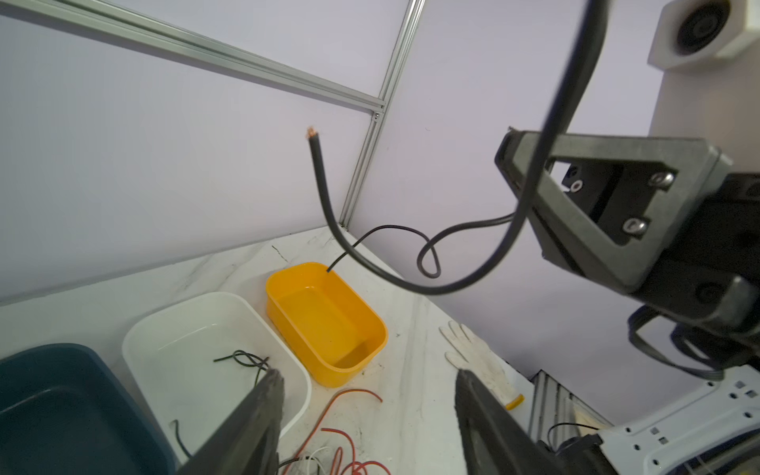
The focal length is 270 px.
To reach the white bin at column 165, row 321, the hand has to go left.
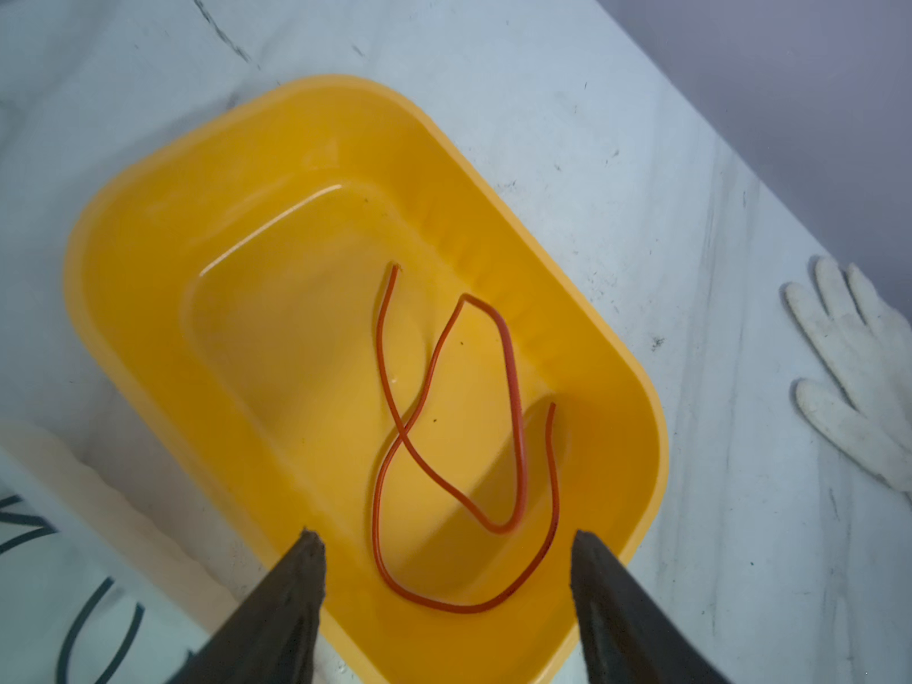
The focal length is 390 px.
To reach the yellow tub at column 152, row 237, the hand has to go left.
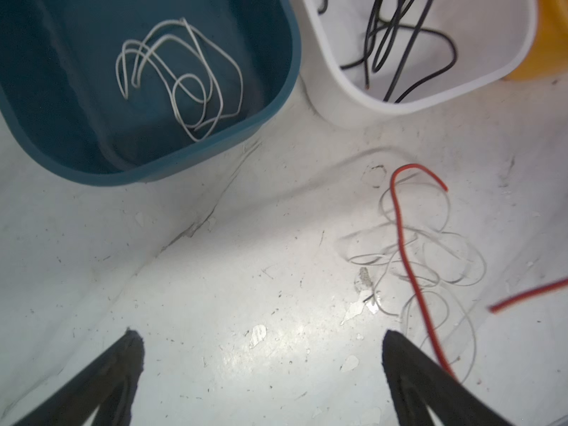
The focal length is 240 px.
To reach the white coil at column 188, row 73, the hand has to go left.
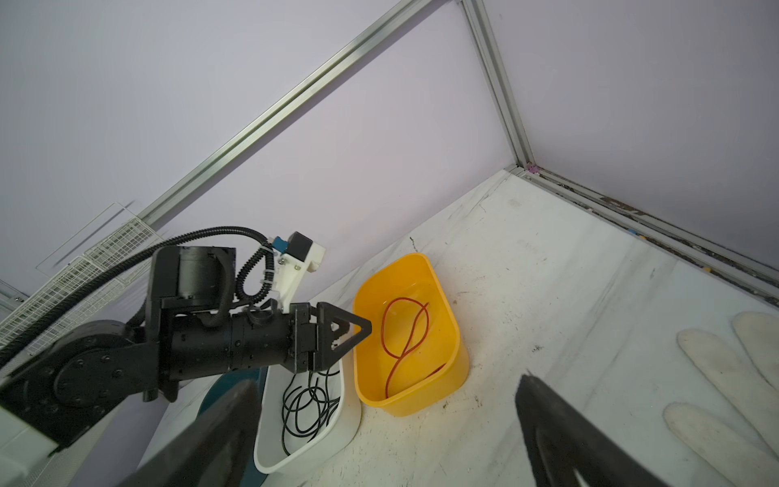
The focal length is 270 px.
To reach the white tub at column 303, row 455, the hand has to go left.
